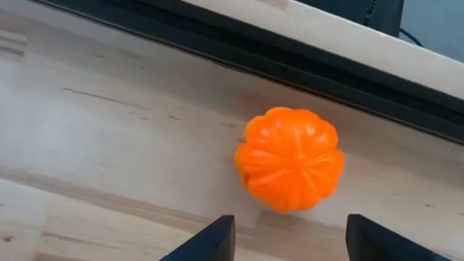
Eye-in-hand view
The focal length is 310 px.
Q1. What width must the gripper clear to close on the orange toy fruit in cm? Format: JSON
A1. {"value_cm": 5.3}

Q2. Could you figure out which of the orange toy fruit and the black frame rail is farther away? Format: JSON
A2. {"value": "black frame rail"}

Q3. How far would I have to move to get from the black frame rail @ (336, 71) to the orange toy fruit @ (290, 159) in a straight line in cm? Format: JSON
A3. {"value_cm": 6.2}

